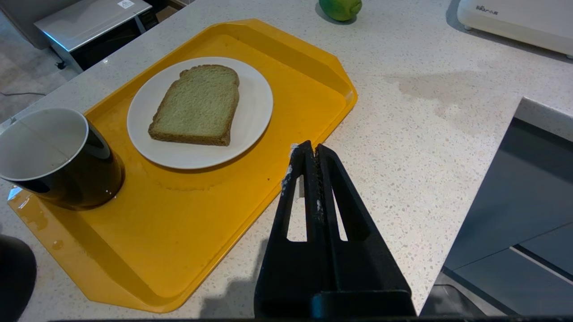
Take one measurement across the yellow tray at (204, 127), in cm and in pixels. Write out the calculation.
Actual span ≈ 43.1 cm
Edges: (72, 279), (287, 34)
Apparent span = sqrt((287 - 72)^2 + (279 - 34)^2) = 326 px
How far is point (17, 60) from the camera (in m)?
1.730
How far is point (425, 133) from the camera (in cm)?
40.5
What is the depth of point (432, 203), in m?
0.351
